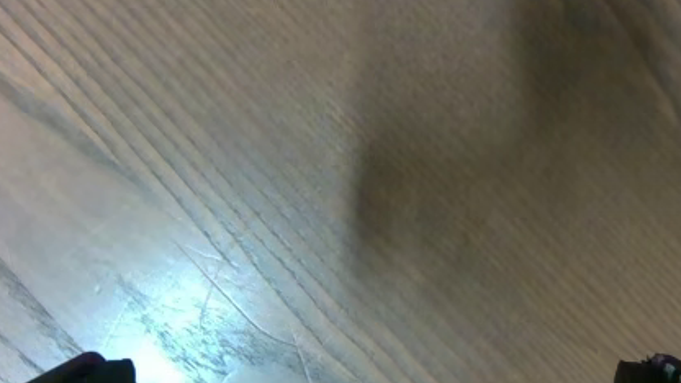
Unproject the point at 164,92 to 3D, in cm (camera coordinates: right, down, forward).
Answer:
(-7.5, -4.2, 23.3)

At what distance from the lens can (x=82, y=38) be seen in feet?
0.77

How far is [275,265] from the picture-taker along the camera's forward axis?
0.23 meters

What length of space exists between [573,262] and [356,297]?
0.322 feet

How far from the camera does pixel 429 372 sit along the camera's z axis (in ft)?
0.75

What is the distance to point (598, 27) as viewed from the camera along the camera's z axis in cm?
23.2

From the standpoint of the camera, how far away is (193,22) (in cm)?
23.4

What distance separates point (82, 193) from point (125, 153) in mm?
25

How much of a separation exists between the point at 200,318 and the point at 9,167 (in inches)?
4.04

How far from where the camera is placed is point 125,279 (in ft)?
0.76

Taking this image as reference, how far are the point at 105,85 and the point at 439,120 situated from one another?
0.14 meters

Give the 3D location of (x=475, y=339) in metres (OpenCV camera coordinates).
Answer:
(0.060, 0.065, 0.229)

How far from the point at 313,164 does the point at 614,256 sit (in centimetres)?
14.0

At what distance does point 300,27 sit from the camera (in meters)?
0.23

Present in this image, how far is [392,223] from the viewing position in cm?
23.1

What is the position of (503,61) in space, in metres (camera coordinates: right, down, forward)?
(0.073, -0.058, 0.232)

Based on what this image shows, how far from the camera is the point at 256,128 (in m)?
0.23

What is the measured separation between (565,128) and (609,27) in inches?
2.00
